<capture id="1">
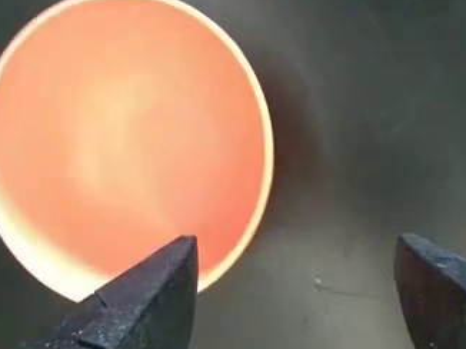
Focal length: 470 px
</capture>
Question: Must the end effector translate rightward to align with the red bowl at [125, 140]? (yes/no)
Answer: no

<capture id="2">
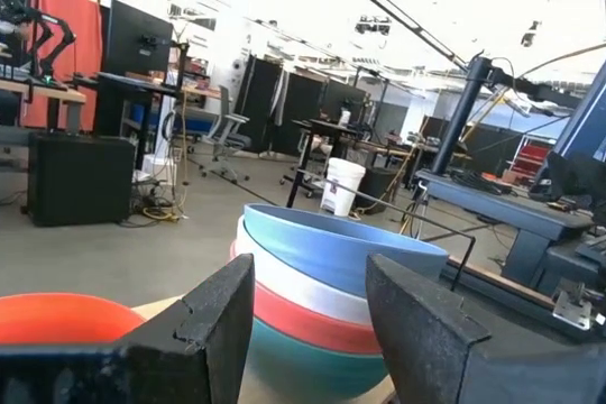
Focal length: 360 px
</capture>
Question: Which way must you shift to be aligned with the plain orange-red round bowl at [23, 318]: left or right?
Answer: left

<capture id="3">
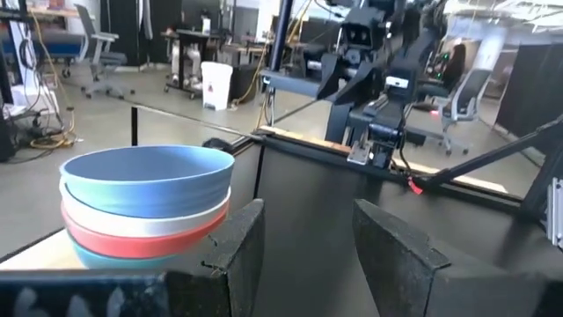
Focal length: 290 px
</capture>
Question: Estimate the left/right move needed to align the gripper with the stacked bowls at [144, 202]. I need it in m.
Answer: 0.116 left

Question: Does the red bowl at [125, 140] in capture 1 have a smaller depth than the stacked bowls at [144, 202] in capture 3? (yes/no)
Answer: no

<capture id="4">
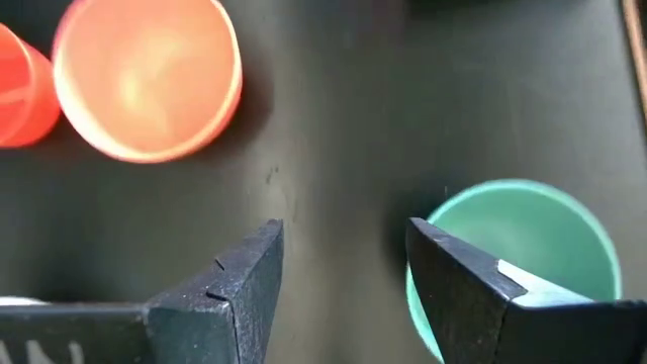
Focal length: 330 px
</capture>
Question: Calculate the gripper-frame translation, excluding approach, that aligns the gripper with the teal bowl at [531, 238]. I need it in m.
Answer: 0.170 right and 0.090 down

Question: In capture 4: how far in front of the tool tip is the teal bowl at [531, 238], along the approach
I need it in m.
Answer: 0.154

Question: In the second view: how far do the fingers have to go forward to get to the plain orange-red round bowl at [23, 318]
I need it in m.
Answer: 0.066

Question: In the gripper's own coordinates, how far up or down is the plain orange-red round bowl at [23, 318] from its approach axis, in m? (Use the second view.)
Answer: 0.069 down

